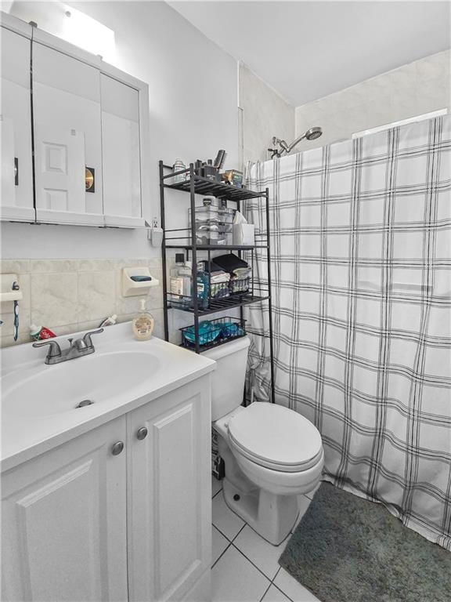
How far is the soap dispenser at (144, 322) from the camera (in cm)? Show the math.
Edge pixels: (143, 298), (143, 340)
True size: about 17.7 cm
Size in the image = 340 - 298 = 42 px
Focal length: about 290 px
Distance = focal length * true size / size in the image = 290 * 17.7 / 42 = 122.2 cm
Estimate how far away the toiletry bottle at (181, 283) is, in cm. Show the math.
Edge pixels: (181, 252), (182, 307)
True size: about 26.3 cm
Size in the image = sqrt((182 - 181)^2 + (307 - 252)^2) = 55 px
Distance = focal length * true size / size in the image = 290 * 26.3 / 55 = 138.7 cm
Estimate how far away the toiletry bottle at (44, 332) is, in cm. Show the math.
Edge pixels: (29, 335), (56, 335)
True size: about 9.2 cm
Size in the image = 56 - 29 = 27 px
Distance = focal length * true size / size in the image = 290 * 9.2 / 27 = 98.8 cm
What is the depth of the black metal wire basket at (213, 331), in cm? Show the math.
Edge pixels: (181, 341), (243, 324)
True size: about 33.6 cm
Size in the image = sqrt((243 - 181)^2 + (341 - 324)^2) = 64 px
Distance = focal length * true size / size in the image = 290 * 33.6 / 64 = 152.2 cm
